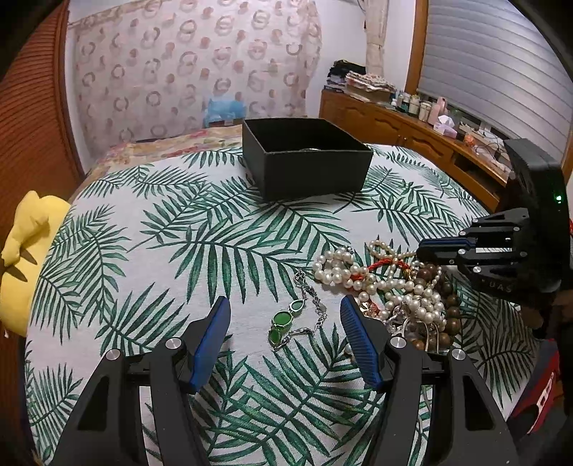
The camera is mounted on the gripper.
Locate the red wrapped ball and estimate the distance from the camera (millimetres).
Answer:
I can't tell, because I don't see any red wrapped ball.
What's the depth of pixel x=434, y=269 in this frame?
Answer:
161 mm.
Where in the image do you see the wooden sideboard, and how far from the camera (in millimetres)?
Answer:
x=412, y=133, 1130 mm
